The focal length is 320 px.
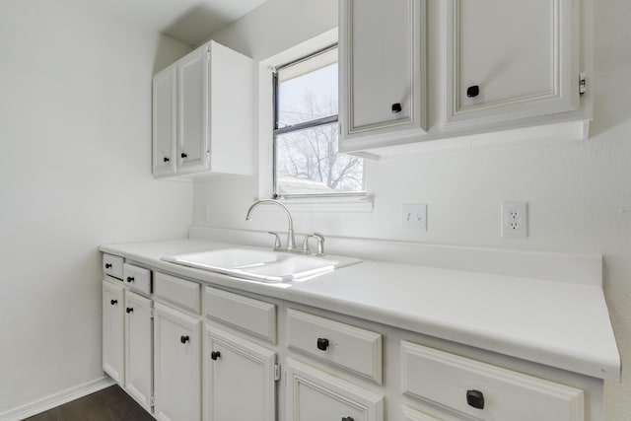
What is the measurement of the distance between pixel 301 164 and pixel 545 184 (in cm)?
129

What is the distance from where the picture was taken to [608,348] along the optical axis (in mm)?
590

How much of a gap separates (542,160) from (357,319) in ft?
2.84

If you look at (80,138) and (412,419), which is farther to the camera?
(80,138)

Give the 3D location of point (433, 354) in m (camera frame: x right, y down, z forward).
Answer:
(0.27, 0.33, 0.75)

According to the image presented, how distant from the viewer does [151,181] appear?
2.41 metres

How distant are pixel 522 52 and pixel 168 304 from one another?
1.68 metres

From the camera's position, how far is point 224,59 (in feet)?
6.57

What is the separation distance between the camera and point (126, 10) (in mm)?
2150

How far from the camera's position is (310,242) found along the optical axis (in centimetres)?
176

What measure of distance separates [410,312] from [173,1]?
7.64 ft

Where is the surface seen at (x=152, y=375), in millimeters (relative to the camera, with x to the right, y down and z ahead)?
(-836, 844, 1664)

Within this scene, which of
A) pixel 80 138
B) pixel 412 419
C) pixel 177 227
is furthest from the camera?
pixel 177 227

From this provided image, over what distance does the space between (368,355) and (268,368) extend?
41cm

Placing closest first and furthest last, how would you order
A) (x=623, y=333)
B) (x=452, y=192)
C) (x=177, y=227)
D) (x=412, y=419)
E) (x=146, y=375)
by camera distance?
(x=412, y=419) → (x=623, y=333) → (x=452, y=192) → (x=146, y=375) → (x=177, y=227)

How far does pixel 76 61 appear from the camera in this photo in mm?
2055

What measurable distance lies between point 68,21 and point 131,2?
1.30ft

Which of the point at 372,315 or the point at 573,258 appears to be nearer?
the point at 372,315

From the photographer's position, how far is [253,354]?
3.71 feet

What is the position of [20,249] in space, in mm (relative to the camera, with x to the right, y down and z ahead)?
(-1692, 226, 1860)

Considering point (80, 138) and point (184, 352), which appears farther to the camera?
point (80, 138)

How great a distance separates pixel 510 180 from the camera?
1.20 metres

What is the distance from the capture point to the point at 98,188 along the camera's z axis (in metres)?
2.14
